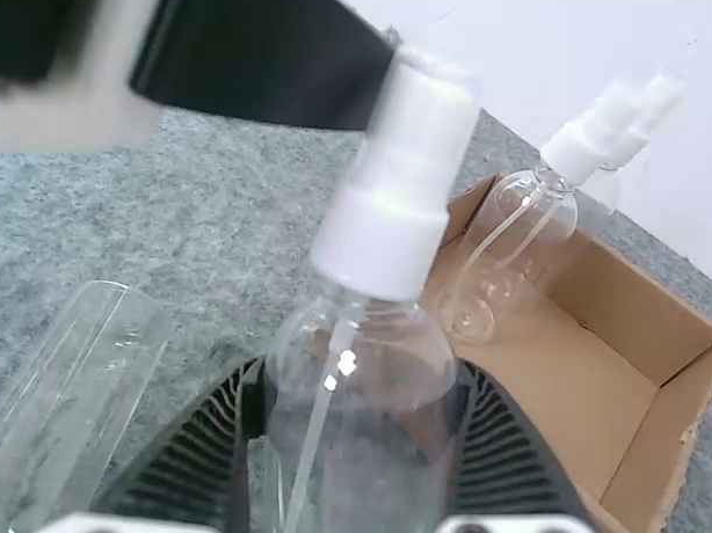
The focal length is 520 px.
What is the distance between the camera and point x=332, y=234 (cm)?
Depth: 10.6 cm.
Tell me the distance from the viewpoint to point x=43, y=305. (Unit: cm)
23.3 cm.
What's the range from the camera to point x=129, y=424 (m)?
I'd say 0.211 m.
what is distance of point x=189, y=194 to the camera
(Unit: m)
Maybe 0.301 m.
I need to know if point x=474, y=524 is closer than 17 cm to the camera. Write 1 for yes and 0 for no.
1
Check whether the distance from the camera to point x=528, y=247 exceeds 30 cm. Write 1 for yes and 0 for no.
0
